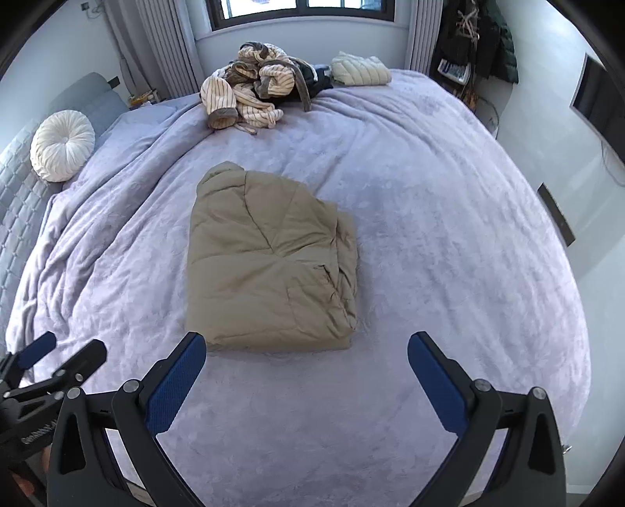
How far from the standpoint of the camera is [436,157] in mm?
596

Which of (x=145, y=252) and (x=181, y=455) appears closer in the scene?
(x=181, y=455)

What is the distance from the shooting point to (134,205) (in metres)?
0.573

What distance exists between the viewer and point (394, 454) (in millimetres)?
270

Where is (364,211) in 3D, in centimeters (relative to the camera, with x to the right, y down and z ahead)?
(12.8, -11.8, 50.9)

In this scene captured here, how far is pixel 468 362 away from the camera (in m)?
0.336

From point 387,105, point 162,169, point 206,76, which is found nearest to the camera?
point 162,169

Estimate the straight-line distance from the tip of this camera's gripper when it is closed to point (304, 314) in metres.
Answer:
0.187

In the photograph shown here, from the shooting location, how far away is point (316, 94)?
0.782 m

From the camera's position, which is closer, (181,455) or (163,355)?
(181,455)

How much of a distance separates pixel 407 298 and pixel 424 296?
3.5 cm

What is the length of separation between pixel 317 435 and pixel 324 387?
0.267ft

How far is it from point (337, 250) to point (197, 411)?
378mm

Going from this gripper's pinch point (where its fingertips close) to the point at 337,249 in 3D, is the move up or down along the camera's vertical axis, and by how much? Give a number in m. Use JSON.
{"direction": "up", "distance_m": 0.065}

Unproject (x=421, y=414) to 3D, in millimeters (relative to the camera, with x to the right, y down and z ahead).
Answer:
(187, 241, 303)

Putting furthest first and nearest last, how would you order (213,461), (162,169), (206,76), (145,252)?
(206,76)
(162,169)
(145,252)
(213,461)

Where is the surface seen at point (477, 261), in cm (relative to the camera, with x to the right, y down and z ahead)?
(37.3, -1.0, 42.9)

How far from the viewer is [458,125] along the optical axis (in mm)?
681

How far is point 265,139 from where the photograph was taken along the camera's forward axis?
0.680m

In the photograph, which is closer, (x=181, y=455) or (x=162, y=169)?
(x=181, y=455)

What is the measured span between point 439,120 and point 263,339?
963mm

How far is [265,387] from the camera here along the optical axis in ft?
1.153

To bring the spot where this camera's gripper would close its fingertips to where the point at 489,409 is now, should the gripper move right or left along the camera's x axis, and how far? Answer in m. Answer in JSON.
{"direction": "right", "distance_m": 0.059}

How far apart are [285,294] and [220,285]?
0.096 metres

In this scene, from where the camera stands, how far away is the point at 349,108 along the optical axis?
0.733m

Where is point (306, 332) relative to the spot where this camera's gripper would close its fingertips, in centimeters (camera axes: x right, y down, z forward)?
(-0.1, 4.9, 17.6)

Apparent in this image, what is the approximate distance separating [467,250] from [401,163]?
297 millimetres
